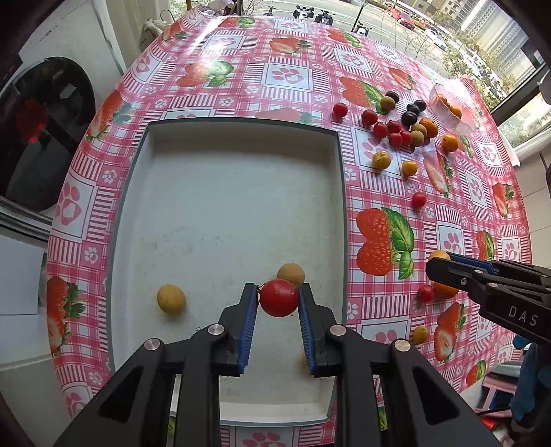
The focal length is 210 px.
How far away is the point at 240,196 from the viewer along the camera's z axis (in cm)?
20.5

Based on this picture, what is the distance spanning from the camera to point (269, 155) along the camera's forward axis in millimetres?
219

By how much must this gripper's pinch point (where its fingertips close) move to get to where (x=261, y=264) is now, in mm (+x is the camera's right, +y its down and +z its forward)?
(-14, -8, 63)

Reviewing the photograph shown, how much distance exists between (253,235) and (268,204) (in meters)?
0.033

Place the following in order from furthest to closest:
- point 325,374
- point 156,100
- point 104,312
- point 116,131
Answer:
point 156,100 > point 116,131 > point 104,312 > point 325,374

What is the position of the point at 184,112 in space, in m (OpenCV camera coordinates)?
(-0.120, -0.159, 0.225)

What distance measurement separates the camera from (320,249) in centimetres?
20.3

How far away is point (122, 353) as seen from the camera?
144mm

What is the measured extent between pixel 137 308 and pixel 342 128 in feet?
1.045

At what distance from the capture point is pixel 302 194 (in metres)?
0.213

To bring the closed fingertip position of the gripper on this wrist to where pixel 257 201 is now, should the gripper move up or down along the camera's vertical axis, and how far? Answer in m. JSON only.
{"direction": "up", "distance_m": 0.067}

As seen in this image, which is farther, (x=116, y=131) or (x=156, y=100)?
(x=156, y=100)

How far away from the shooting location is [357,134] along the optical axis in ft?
0.809

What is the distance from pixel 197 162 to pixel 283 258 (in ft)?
0.442

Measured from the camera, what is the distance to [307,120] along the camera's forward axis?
0.240 metres

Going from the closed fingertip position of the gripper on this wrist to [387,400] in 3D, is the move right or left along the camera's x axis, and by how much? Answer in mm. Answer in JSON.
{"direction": "right", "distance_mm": 40}

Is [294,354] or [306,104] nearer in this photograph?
[294,354]

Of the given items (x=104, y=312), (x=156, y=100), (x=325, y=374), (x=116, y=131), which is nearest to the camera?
(x=325, y=374)

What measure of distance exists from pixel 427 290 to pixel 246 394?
0.225 m

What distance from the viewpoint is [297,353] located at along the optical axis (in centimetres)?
17.9

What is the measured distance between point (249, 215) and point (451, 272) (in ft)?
0.599

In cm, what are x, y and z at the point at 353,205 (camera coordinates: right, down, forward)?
(8.3, -3.2, 22.2)

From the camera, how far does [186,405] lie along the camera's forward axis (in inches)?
1.60

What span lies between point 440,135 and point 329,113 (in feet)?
0.796

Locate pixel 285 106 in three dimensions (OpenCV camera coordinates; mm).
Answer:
(10, -168, 242)

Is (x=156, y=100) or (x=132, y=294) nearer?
(x=132, y=294)

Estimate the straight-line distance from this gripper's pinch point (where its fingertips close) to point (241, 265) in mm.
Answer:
68
